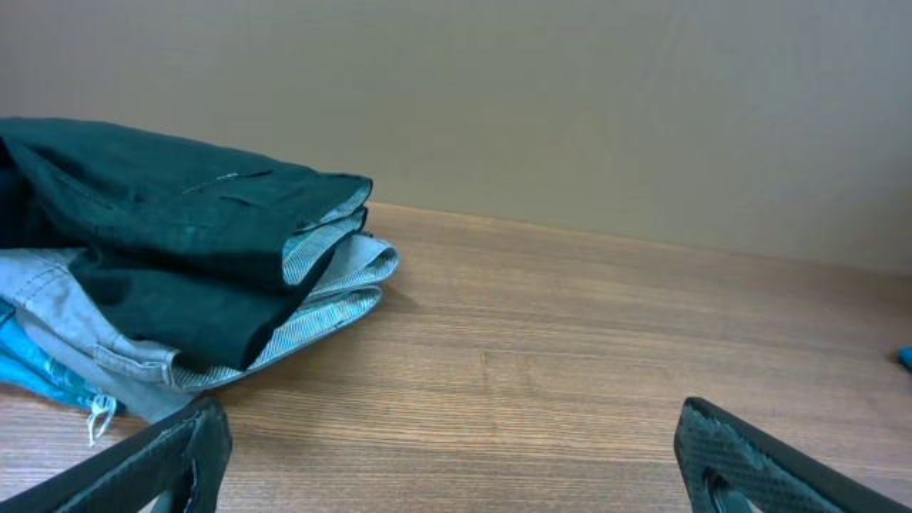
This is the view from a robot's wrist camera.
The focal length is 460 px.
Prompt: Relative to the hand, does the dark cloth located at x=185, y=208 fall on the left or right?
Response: left

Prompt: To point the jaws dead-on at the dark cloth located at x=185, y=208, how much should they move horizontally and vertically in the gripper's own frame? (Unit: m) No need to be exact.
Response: left by 0.16 / down by 0.02

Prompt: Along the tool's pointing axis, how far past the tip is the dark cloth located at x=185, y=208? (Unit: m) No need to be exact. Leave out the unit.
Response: 0.19

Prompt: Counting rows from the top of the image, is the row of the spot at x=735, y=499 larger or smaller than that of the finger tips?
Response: larger

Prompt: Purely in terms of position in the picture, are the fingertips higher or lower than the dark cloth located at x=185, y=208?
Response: lower

